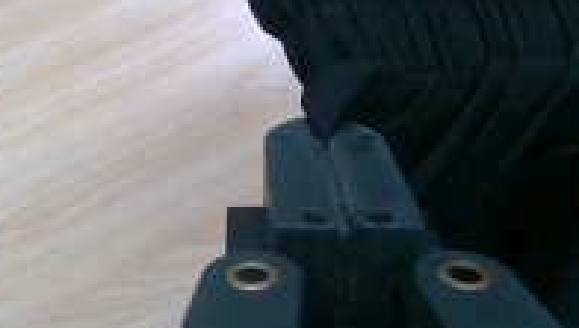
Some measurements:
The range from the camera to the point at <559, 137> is seven inches.
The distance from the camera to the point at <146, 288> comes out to ten inches.
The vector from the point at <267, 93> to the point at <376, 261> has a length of ten inches.
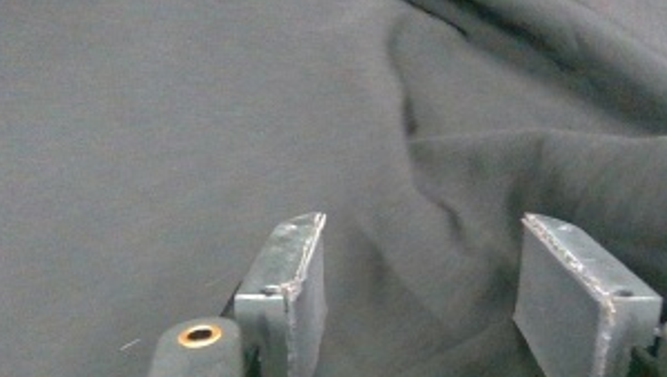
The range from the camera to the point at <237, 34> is seven inches.
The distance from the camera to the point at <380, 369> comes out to five inches.
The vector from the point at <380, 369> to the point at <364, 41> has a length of four inches.
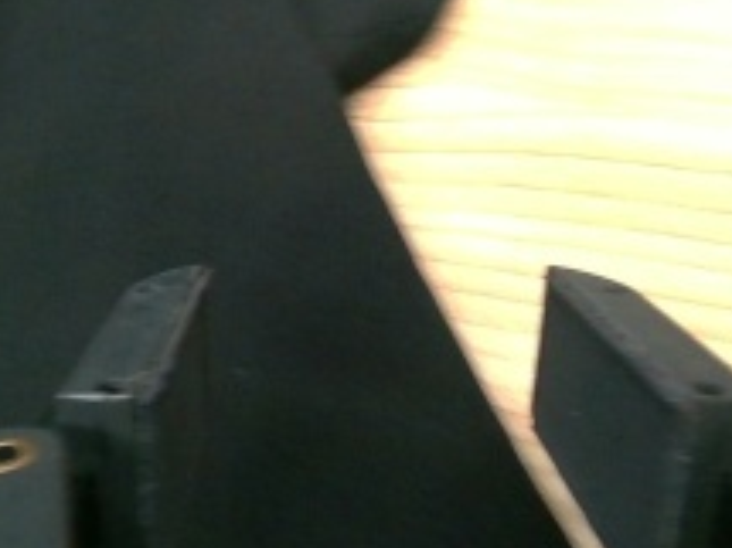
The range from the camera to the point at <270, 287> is six inches.
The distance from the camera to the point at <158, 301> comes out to four inches.
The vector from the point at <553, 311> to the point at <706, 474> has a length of one inch.
